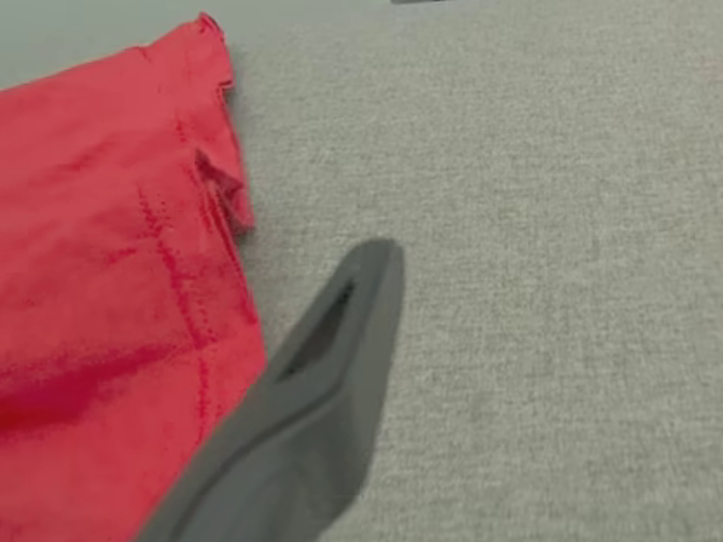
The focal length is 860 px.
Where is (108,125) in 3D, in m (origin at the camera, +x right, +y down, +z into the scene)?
(-0.089, -0.053, 0.338)

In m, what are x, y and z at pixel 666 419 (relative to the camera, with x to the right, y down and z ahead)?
(0.066, 0.033, 0.181)

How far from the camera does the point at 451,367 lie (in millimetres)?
209

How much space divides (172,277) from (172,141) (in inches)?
3.80

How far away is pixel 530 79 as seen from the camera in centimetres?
31.0

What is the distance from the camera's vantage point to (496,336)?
21.3 centimetres

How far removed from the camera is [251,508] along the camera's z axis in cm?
7.4

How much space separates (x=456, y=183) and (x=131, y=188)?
9.0 centimetres

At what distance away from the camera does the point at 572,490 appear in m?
0.176

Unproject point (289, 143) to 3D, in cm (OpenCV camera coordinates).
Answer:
(-2.4, -4.4, 30.9)

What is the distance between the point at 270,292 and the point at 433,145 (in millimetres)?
78

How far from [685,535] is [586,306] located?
67mm

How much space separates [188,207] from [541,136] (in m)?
0.113

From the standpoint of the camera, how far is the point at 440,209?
25.6 cm

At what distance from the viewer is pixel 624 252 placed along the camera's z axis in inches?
8.74

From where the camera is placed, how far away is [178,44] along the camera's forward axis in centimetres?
38.2

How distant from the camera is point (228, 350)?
224mm

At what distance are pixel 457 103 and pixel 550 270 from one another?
0.340 feet
